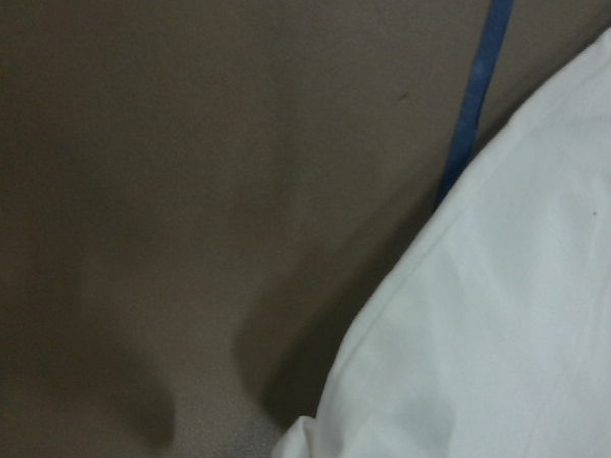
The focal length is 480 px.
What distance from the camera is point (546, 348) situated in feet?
0.644

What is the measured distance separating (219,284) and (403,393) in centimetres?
7.3

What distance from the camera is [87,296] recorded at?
0.467ft

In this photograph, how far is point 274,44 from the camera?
0.151 m

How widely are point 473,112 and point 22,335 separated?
0.169 metres

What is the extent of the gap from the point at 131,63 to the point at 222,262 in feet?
0.215

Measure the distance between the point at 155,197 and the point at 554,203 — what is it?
15.3cm

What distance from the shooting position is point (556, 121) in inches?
7.39

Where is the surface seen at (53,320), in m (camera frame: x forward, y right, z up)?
(0.140, -0.075, -0.027)

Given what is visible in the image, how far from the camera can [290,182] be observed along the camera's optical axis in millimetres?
159

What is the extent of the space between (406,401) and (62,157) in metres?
0.134

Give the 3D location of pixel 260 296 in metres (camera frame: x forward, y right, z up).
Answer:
(0.160, -0.015, -0.023)

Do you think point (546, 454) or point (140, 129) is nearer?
point (140, 129)

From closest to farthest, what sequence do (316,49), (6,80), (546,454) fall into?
1. (6,80)
2. (316,49)
3. (546,454)

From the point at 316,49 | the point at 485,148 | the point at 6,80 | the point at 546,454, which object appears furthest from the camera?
the point at 546,454

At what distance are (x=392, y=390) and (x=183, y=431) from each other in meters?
0.071

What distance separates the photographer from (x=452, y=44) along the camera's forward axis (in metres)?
0.172

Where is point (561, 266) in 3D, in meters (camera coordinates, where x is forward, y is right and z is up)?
(0.195, 0.105, -0.015)

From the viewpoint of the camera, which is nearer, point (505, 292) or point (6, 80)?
point (6, 80)

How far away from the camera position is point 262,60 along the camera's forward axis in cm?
15.1

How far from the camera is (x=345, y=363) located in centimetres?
15.5

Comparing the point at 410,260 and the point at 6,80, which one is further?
the point at 410,260

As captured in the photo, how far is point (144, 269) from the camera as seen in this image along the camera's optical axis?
147mm
